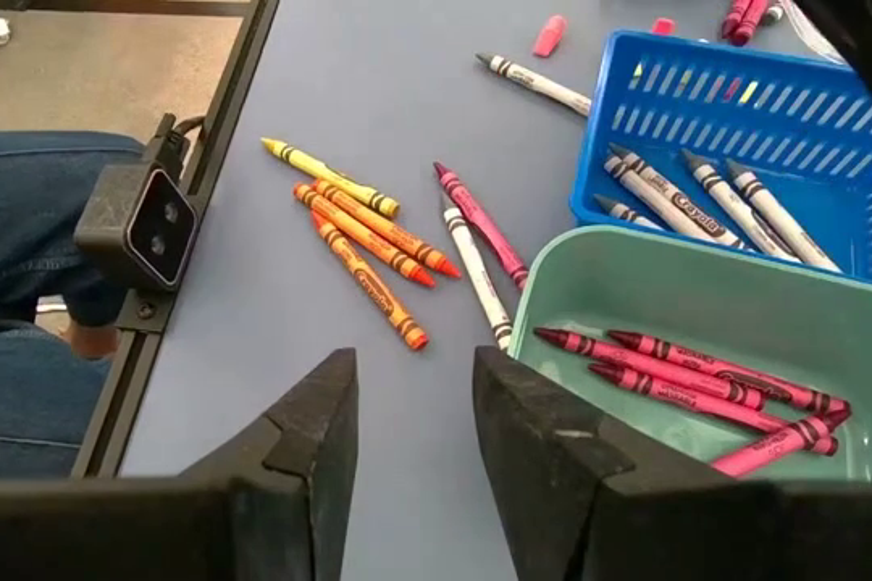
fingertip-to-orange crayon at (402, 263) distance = 15 cm.
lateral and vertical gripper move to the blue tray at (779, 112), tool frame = Right 18 cm and up 5 cm.
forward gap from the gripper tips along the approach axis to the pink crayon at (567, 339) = 11 cm.
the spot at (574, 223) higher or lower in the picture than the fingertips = Higher.
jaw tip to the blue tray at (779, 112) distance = 25 cm.
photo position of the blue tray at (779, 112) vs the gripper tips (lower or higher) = Higher.
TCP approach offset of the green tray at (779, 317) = 9 cm.
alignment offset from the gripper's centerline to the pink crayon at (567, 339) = Right 8 cm and down 5 cm.
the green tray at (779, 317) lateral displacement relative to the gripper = Right 15 cm.
